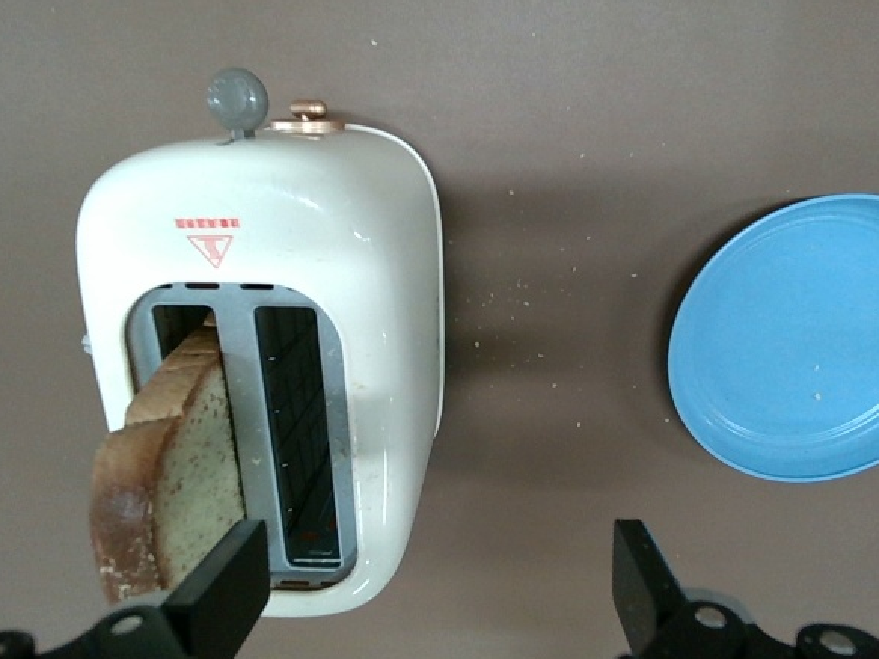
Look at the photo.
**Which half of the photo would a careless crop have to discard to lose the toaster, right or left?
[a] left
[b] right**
[a] left

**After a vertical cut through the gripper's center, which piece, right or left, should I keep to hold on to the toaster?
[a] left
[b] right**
[a] left

